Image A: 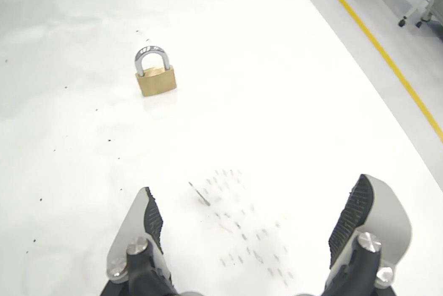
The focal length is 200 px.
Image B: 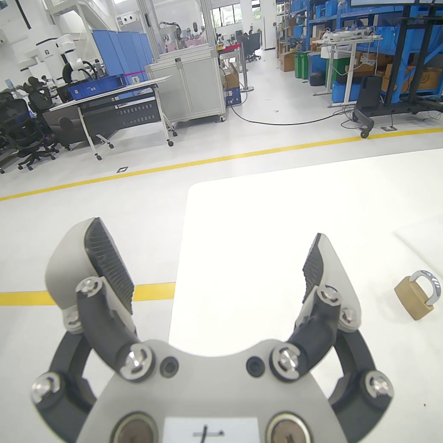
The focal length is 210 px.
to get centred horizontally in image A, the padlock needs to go right.
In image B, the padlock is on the right.
